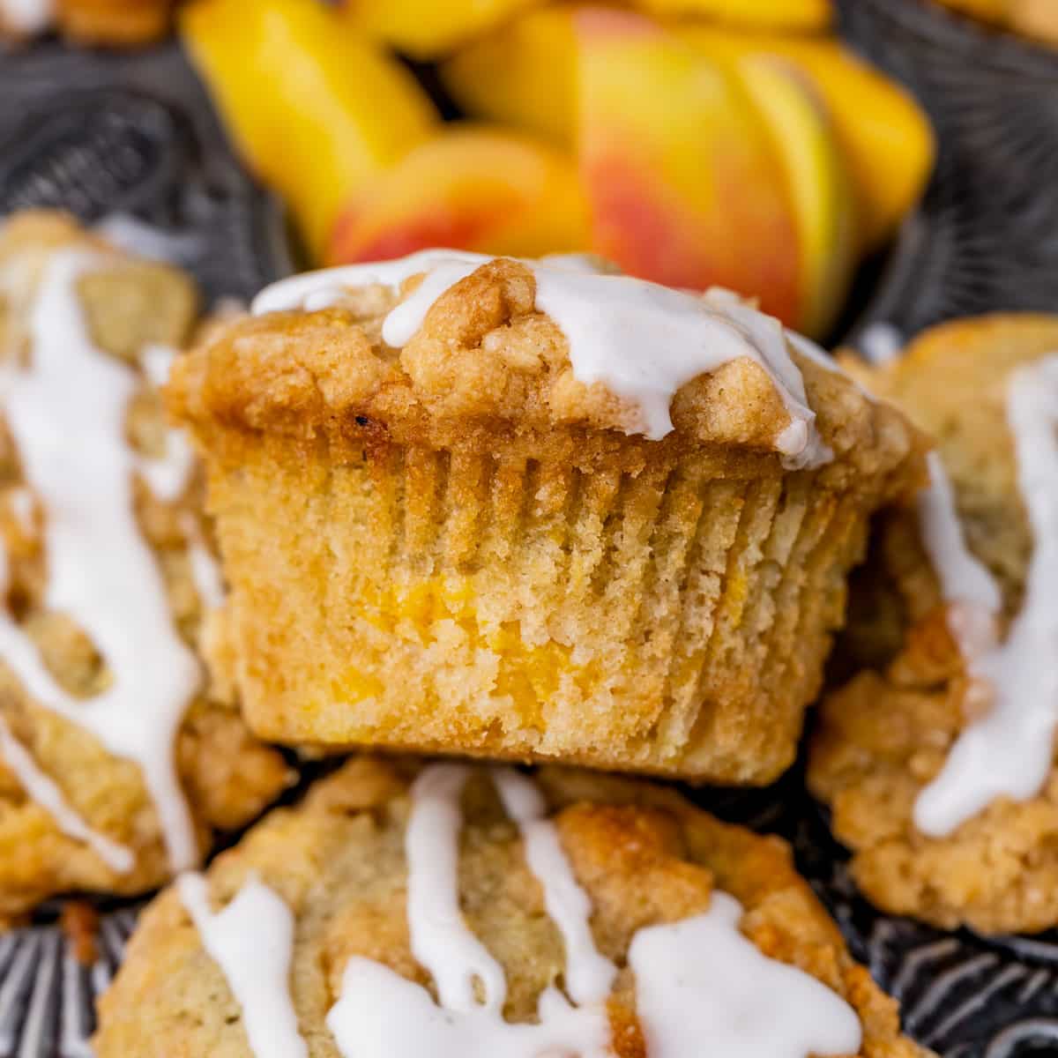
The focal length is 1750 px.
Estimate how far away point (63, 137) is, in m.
0.28
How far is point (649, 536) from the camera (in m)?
0.17
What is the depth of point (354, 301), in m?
0.17
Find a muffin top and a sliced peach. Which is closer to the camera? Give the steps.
Muffin top: pixel (532, 367), depth ≈ 15.9 cm
Sliced peach: pixel (681, 166), depth ≈ 24.5 cm
Comparison: 15.9 < 24.5
Answer: muffin top
